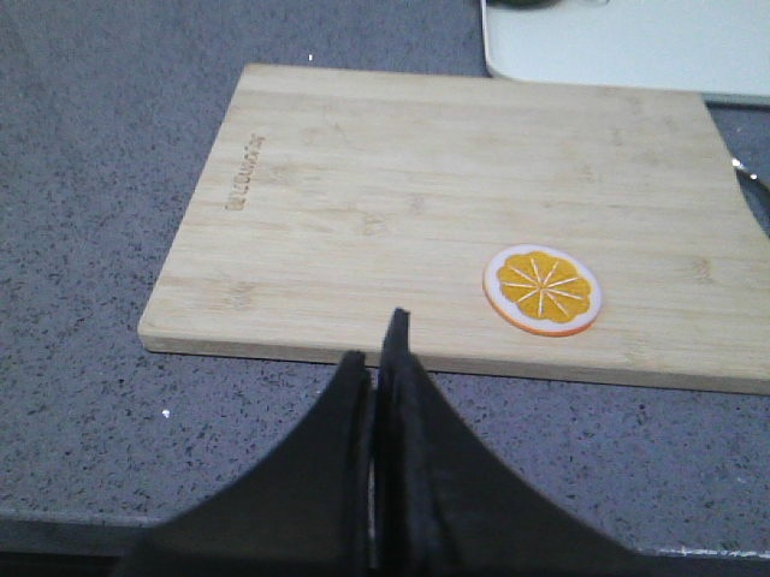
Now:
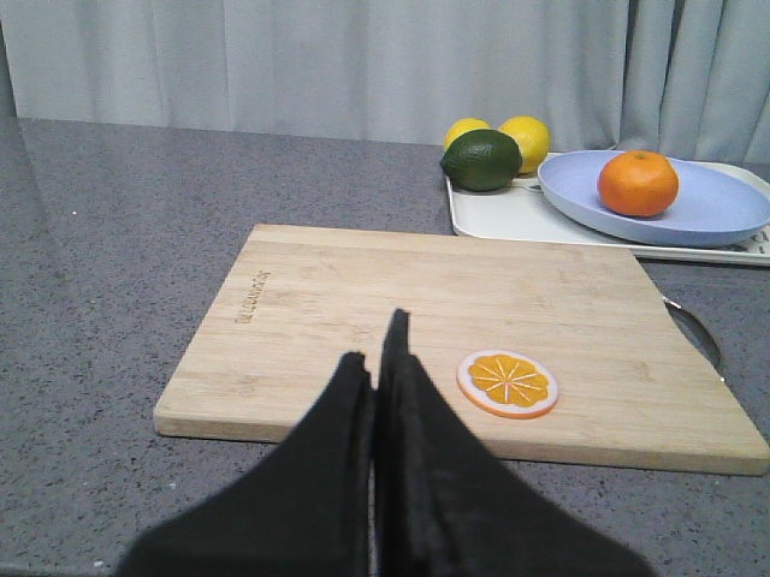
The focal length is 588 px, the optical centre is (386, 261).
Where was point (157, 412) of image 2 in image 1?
[141, 330]
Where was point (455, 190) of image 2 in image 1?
[490, 4]
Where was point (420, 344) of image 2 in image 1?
[442, 238]
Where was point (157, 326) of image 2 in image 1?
[138, 207]
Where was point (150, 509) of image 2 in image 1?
[143, 442]
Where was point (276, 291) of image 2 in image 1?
[272, 164]
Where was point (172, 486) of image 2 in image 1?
[166, 414]
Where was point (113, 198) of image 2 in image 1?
[77, 26]
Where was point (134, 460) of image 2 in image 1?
[122, 383]
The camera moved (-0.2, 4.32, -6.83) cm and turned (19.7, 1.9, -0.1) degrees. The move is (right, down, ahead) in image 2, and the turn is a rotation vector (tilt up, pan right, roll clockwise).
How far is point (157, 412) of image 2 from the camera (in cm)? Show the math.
Match in image 1: (141, 330)
Lens distortion: small
With the camera's turn undone = (141, 330) rotated by (-19.7, -1.9, 0.1) degrees = (89, 555)
Shift in y = 555 − 412 = 143 px
Pixels from centre = 555 − 261 = 294 px
Depth = (focal length × move down − pixels from centre × move ahead) / shift = (588 × 4.32 − 294 × (-6.83)) / 143 = (2540.16 − (-2008.02)) / 143 = 4548.18 / 143 = 31.8 cm
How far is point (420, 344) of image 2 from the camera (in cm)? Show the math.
Match in image 1: (442, 238)
Lens distortion: small
With the camera's turn undone = (442, 238) rotated by (-19.7, -1.9, 0.1) degrees = (424, 446)
Shift in y = 446 − 344 = 102 px
Pixels from centre = 446 − 261 = 185 px
Depth = (focal length × move down − pixels from centre × move ahead) / shift = (588 × 4.32 − 185 × (-6.83)) / 102 = (2540.16 − (-1263.55)) / 102 = 3803.71 / 102 = 37.3 cm
